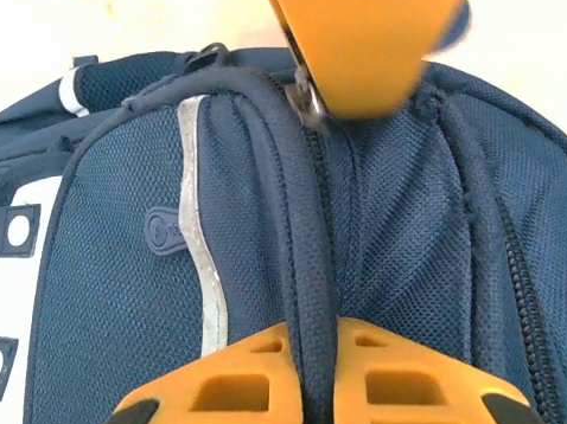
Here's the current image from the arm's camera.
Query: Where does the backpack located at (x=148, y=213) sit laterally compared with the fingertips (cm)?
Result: 5.1cm left
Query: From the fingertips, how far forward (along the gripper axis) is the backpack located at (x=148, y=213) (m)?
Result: 0.048m
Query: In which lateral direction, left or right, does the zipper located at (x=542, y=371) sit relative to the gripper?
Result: right
